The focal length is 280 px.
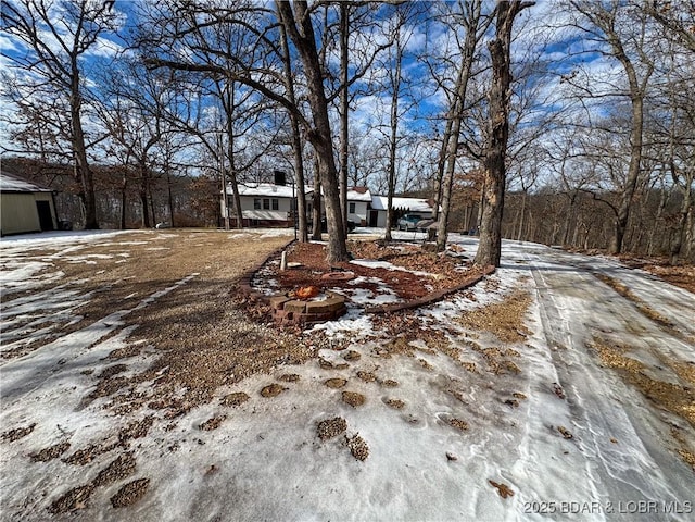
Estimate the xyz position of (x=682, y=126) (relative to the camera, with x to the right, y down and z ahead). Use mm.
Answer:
(11815, -4730, 9930)

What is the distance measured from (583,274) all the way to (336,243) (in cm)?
595

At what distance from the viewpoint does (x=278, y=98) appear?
5.23 metres

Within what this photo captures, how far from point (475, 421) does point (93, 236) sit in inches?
661

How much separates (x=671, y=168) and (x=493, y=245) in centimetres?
1079

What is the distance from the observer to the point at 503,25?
5914 mm

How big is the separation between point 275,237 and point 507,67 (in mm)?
10641

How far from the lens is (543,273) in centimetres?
681

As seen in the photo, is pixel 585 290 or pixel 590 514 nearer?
pixel 590 514

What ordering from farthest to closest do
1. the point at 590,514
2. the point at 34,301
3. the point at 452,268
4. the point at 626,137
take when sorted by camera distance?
the point at 626,137
the point at 452,268
the point at 34,301
the point at 590,514

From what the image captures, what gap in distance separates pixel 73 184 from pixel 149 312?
22244 millimetres

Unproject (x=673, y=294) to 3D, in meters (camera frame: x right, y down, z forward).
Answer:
(6.14, 0.62, 5.30)

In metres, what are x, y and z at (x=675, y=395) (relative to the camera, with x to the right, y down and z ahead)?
(2.89, 1.18, 2.48)

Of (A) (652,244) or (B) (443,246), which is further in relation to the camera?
(A) (652,244)

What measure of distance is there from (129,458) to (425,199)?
120ft

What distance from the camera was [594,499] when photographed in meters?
1.55

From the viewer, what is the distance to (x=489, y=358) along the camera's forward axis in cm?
295

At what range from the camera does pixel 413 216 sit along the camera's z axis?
2780 centimetres

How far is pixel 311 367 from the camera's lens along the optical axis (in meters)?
2.69

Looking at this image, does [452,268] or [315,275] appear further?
[452,268]

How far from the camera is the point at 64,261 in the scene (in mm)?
7395

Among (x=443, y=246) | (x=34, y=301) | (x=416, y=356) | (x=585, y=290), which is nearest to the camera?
(x=416, y=356)

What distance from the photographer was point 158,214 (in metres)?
46.5
